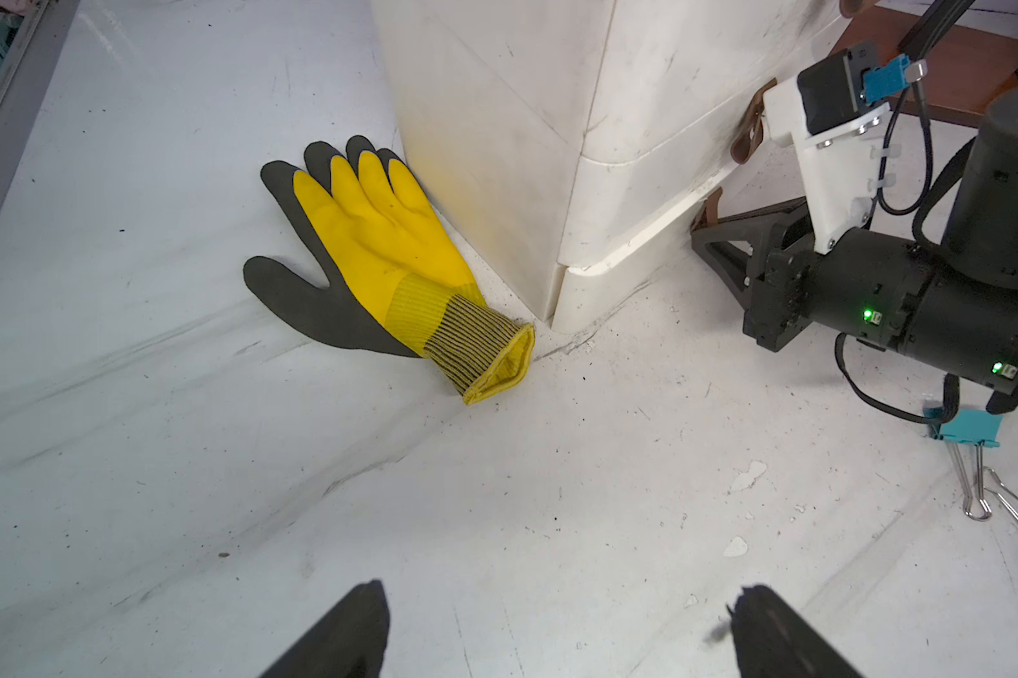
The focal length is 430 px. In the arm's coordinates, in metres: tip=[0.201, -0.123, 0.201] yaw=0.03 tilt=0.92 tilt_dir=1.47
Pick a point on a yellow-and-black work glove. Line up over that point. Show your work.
Yellow-and-black work glove: pixel (360, 214)
Spot straight below the gripper: (516, 590)
Gap right in the picture: about -0.123 m
Gap up in the picture: about 0.229 m
Picture right, in the arm's axes = (cos(yaw), sin(yaw)) = (cos(0.03), sin(0.03)) = (1.000, 0.030)
Picture up, in the arm's axes = (-sin(yaw), cos(yaw)) = (-0.030, 1.000)
Move = gap right * picture right + gap up * picture up = -0.123 * (1.000, 0.030) + 0.229 * (-0.030, 1.000) = (-0.130, 0.225) m
Goal = tip + move = (0.201, -0.123) + (-0.130, 0.225) = (0.071, 0.102) m
Length of the move = sqrt((-0.130)^2 + 0.225^2) = 0.260 m
Lined up already (within 0.02 m)? 0.260 >= 0.02, so no
